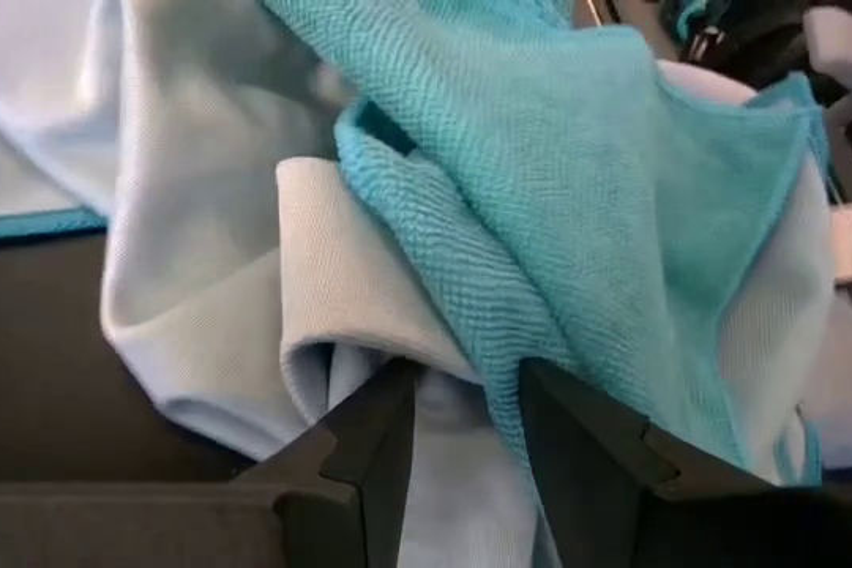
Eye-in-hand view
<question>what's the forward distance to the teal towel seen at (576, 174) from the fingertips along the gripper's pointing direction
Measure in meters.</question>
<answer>~0.023 meters</answer>
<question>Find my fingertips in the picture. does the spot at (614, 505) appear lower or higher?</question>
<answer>lower</answer>
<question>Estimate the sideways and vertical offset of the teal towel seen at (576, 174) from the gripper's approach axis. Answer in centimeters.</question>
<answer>right by 2.5 centimeters and up by 4.0 centimeters</answer>
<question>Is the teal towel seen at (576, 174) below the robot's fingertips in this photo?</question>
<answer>no</answer>
